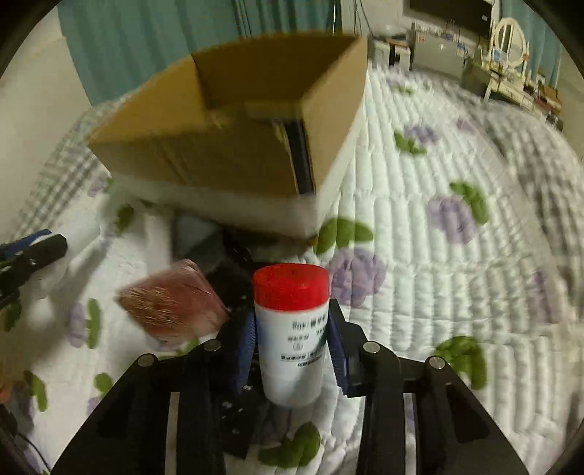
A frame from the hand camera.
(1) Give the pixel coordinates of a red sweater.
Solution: Not visible
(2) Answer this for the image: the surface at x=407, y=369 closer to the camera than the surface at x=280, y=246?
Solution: Yes
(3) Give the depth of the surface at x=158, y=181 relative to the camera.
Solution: 13.7 centimeters
